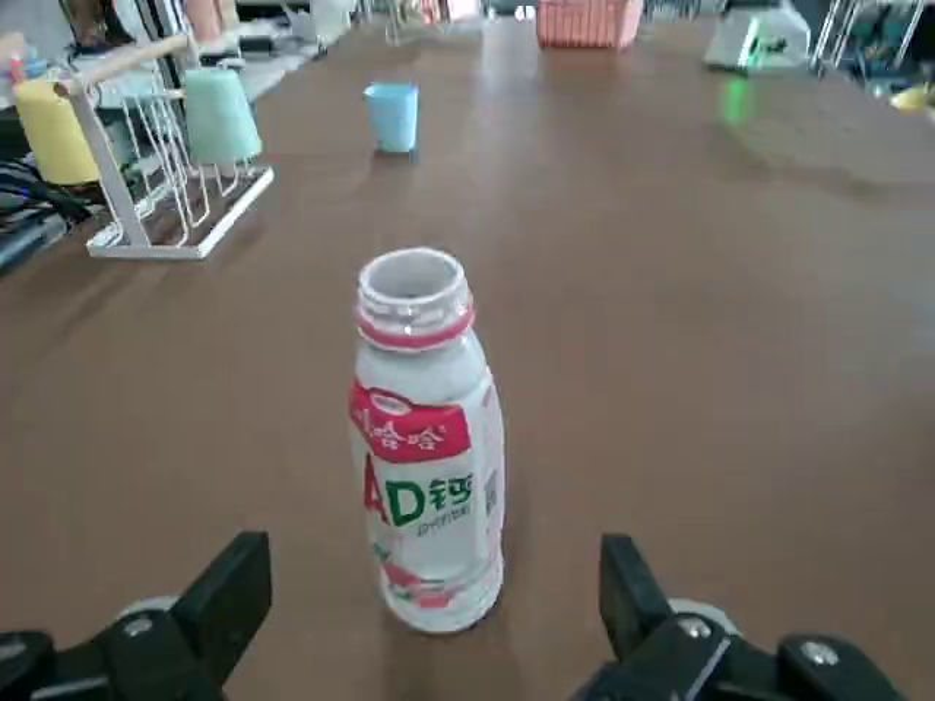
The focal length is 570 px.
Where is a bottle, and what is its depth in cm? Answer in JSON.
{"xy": [427, 422], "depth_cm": 19.9}
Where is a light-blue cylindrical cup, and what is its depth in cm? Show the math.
Pixel: (390, 101)
Opposite edges: (390, 83), (390, 152)
Size in the image = 152 - 83 = 69 px
Actual size: about 10.0 cm
Distance = focal length * actual size / size in the image = 570 * 10.0 / 69 = 82.6 cm
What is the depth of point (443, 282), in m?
0.196
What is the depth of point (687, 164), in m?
0.780
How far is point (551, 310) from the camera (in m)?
0.515
